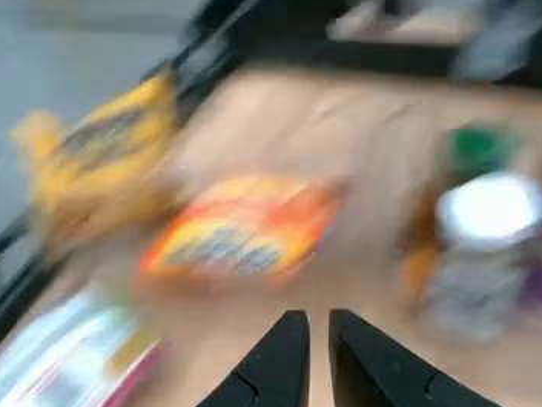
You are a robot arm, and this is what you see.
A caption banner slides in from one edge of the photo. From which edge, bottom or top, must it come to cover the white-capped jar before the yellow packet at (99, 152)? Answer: bottom
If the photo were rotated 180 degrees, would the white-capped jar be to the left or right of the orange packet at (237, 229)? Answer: left
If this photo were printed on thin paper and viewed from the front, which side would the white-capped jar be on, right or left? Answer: right
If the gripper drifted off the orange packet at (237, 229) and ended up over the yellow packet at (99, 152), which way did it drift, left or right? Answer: left
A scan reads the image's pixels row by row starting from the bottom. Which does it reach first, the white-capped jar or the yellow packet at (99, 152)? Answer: the white-capped jar
